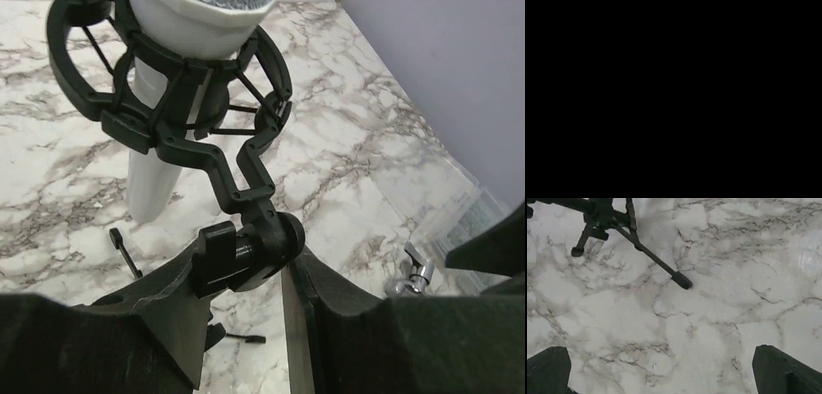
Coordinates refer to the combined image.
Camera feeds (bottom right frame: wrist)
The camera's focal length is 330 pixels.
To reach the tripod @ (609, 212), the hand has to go left.
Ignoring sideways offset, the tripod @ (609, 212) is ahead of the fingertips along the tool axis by 22 cm.
